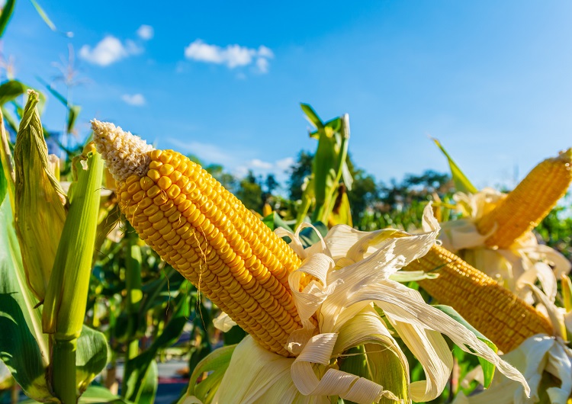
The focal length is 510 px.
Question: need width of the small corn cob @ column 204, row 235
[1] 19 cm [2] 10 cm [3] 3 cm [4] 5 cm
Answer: [4]

